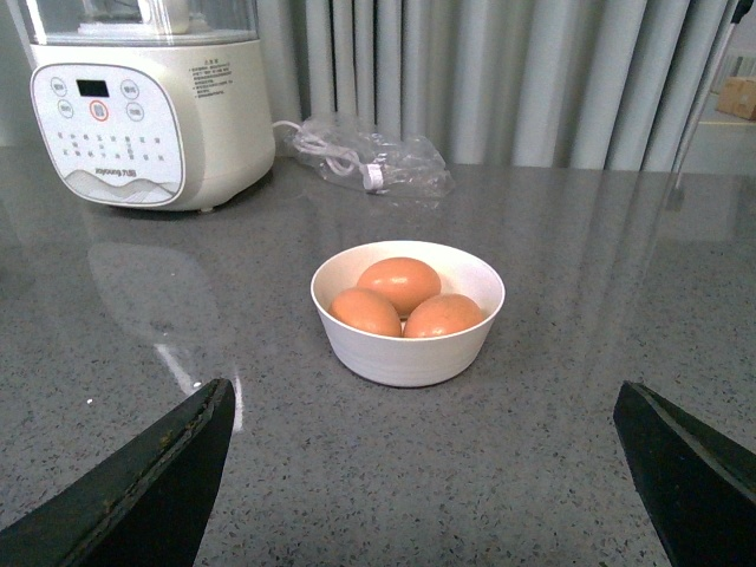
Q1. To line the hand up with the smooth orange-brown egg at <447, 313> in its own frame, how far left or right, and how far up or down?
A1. 3.0 centimeters to the right, 7.6 centimeters down

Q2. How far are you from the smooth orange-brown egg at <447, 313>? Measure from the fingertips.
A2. about 16.9 centimeters

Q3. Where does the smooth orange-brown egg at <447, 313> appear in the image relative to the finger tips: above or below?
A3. above

